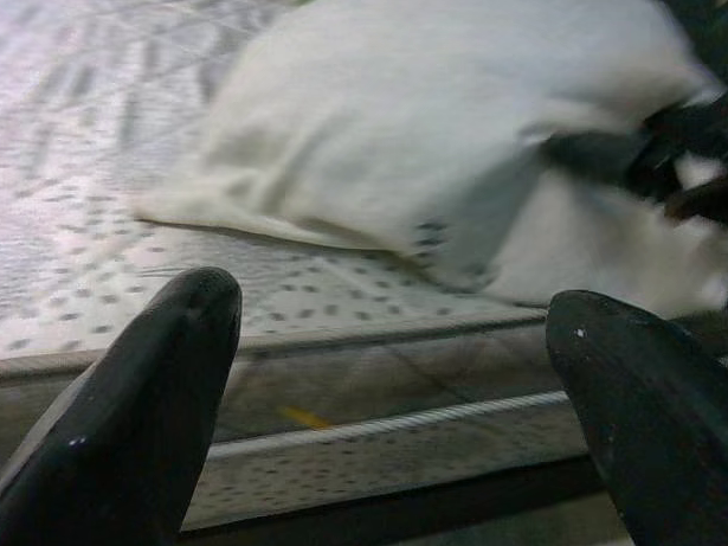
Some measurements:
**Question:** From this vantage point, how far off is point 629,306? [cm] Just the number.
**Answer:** 8.4

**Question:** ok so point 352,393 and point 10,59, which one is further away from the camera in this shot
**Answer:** point 10,59

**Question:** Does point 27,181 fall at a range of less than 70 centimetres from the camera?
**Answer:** yes

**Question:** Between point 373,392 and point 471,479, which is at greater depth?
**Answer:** point 471,479

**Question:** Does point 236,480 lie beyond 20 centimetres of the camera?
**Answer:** yes

